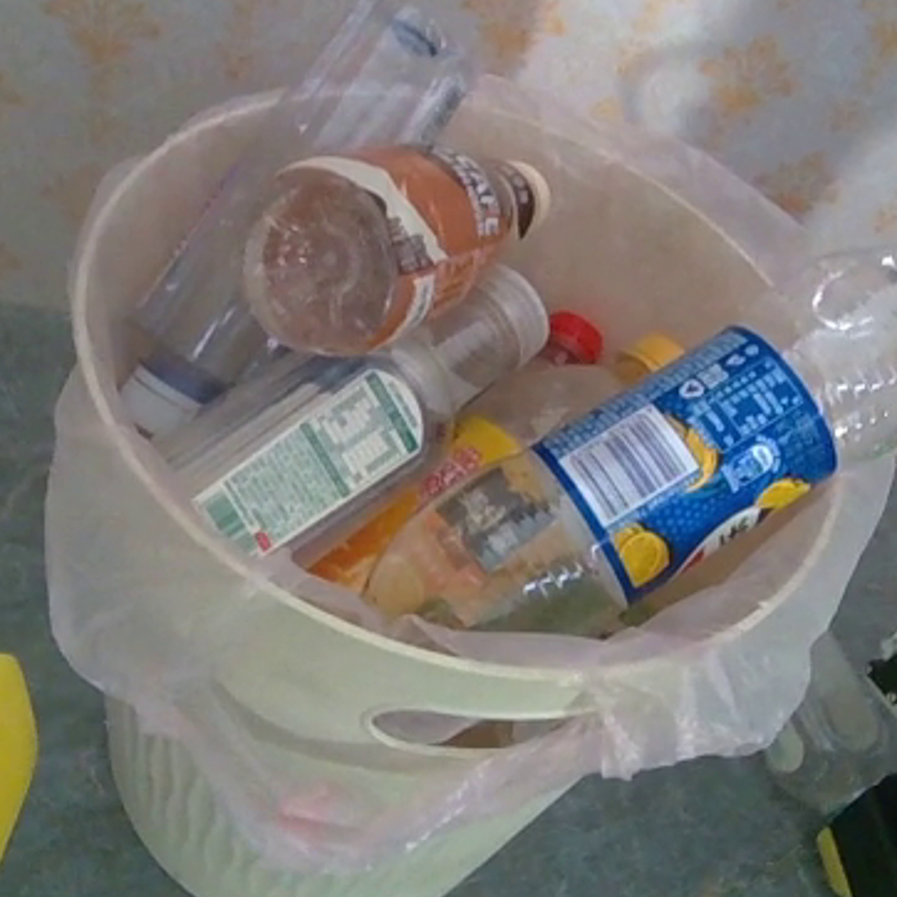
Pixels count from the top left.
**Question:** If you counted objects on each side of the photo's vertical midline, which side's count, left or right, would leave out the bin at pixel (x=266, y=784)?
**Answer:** right

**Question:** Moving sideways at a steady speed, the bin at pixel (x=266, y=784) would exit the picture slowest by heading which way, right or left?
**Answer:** right

